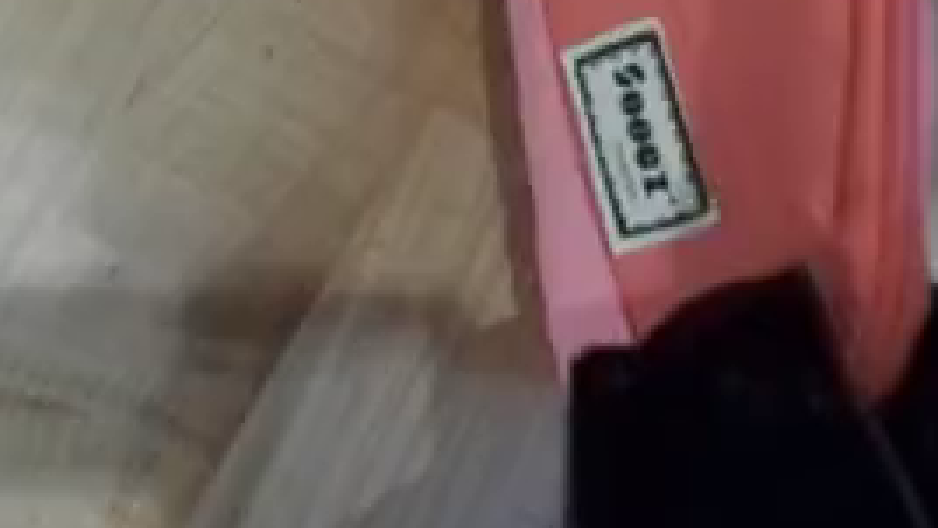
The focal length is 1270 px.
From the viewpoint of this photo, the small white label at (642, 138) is 21.5 centimeters away.
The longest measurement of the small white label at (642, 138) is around 3.6 centimeters.
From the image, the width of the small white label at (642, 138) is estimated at 1.8 centimeters.
